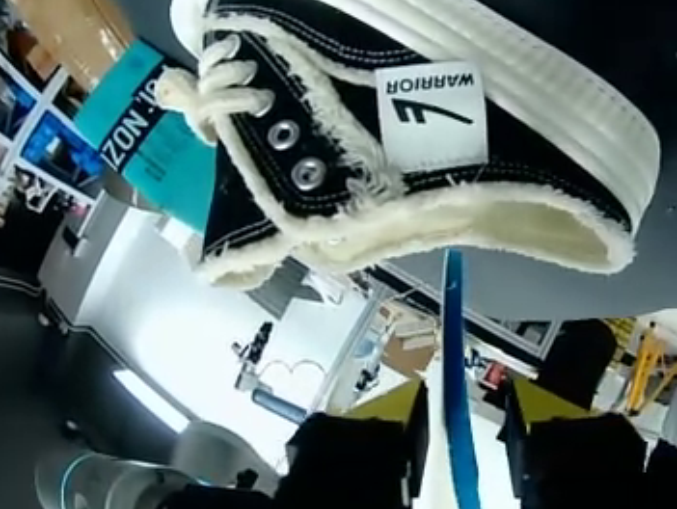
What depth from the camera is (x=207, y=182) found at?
473mm

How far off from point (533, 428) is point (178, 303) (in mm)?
3497

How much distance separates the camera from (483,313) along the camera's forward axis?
70.4 cm

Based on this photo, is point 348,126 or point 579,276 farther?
point 579,276

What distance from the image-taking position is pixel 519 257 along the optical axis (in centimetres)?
33.0

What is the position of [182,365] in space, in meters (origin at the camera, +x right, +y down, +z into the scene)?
(-1.366, 0.920, 3.177)

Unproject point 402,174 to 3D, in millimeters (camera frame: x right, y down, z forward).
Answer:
(19, -25, 123)

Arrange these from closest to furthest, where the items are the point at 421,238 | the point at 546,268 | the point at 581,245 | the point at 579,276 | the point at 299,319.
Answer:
the point at 581,245 → the point at 421,238 → the point at 579,276 → the point at 546,268 → the point at 299,319

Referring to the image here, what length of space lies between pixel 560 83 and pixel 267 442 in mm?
3409

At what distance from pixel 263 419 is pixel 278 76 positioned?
333.3 cm

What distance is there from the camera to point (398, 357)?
1597 mm

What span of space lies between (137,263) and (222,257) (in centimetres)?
362.1

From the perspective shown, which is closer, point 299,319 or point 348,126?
point 348,126

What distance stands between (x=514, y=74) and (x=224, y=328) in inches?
131.17

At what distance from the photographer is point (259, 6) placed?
0.137m

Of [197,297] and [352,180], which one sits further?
[197,297]

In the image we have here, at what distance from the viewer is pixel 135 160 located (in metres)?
0.421

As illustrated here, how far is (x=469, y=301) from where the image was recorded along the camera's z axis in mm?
676

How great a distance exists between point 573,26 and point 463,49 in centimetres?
3.9

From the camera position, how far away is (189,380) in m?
3.161

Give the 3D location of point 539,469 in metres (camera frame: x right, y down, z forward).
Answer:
(0.035, 0.042, 0.062)

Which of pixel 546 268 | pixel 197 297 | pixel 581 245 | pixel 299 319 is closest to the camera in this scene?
pixel 581 245

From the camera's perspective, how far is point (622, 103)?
0.364 feet
